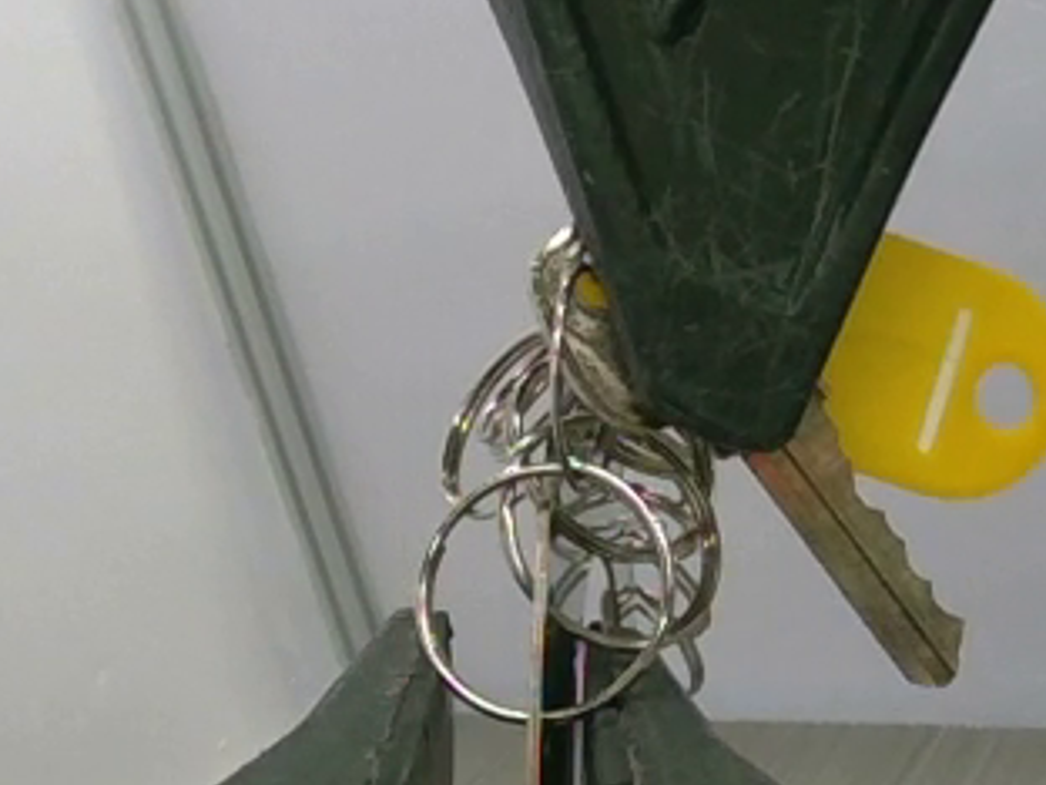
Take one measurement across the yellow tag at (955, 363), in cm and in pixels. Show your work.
Physical size ≈ 2.1 cm
Endpoints: (914, 488), (988, 265)
Apparent size = √((988 − 914)² + (488 − 265)²) = 235 px
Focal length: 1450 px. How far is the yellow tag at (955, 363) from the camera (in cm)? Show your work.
Depth = focal length × physical size / apparent size = 1450 × 2.1 / 235 = 13.0 cm
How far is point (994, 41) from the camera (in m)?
0.663
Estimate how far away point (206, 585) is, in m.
0.942
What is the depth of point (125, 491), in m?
0.899
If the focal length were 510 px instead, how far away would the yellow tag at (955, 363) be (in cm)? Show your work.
Depth = focal length × physical size / apparent size = 510 × 2.1 / 235 = 4.6 cm
